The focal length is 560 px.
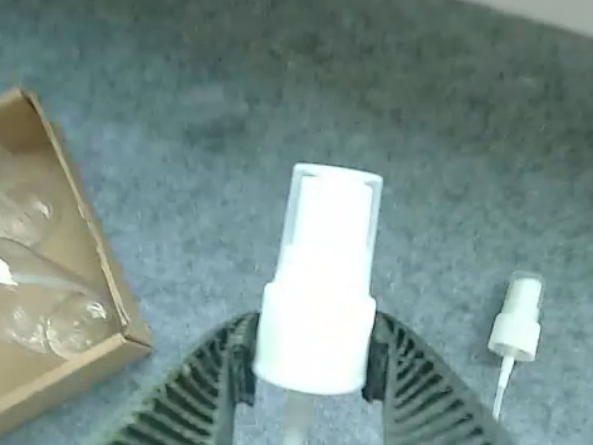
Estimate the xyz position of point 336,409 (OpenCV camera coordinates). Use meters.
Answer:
(0.020, 0.094, 0.284)

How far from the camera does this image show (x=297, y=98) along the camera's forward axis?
344mm

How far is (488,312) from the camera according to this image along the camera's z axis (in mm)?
290

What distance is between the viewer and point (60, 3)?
387mm

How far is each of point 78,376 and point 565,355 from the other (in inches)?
9.31

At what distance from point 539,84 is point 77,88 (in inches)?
11.11

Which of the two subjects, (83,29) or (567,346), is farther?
(83,29)

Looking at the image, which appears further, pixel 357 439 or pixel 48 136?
pixel 48 136

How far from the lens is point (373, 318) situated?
0.126 meters

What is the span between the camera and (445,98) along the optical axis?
33.2cm

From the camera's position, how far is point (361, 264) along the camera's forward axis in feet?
0.404

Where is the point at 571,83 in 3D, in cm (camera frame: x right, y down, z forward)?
(16.2, -8.2, 32.5)

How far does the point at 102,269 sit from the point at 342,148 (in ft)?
0.492

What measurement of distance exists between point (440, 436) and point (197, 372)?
46 mm

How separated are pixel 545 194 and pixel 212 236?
187mm

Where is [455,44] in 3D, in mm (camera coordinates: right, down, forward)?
(98, -109, 343)

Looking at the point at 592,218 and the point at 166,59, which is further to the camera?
the point at 166,59

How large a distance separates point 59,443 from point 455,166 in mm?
254

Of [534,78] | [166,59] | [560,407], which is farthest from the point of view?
[166,59]

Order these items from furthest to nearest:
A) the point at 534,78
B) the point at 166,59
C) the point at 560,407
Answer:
the point at 166,59 > the point at 534,78 > the point at 560,407

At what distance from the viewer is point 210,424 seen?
0.097 metres

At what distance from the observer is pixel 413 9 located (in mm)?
354

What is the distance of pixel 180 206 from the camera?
13.01 inches
